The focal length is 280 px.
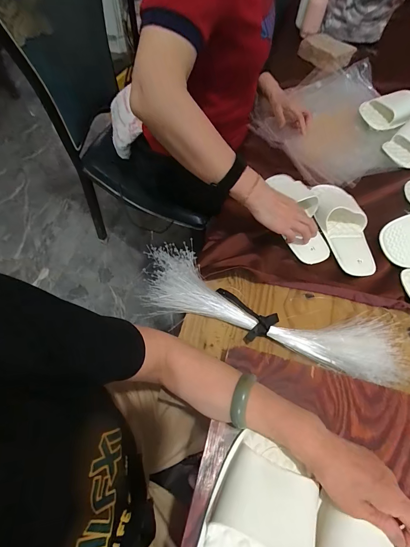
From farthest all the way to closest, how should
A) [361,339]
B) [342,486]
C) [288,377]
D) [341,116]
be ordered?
[341,116]
[361,339]
[288,377]
[342,486]

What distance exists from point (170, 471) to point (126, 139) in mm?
777

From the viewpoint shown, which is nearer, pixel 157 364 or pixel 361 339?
pixel 157 364

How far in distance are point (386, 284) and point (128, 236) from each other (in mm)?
1023

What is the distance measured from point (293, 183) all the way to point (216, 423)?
51.6cm

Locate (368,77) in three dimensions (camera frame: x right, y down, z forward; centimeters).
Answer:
(49.9, -59.6, 89.9)

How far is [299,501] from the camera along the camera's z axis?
0.28 meters

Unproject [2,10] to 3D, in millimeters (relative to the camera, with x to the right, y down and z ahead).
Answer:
(-435, -559, 623)

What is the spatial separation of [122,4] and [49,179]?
131.3 cm

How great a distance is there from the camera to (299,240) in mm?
582

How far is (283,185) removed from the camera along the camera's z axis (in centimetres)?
64.6

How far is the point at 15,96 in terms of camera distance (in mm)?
2025

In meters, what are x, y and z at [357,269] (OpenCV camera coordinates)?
(0.301, -0.007, 0.558)

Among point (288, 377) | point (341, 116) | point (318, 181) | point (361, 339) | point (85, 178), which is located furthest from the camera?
point (85, 178)

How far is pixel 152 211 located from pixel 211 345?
0.54 metres

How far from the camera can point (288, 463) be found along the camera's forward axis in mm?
326

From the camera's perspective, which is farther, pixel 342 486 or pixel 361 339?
pixel 361 339

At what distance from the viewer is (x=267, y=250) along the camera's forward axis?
56.1 centimetres

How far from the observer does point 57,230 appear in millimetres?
1315

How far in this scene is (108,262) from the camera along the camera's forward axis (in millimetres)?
1254

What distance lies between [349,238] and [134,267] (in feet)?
2.94

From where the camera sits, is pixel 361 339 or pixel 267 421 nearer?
pixel 267 421

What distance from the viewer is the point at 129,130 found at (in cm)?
73.0
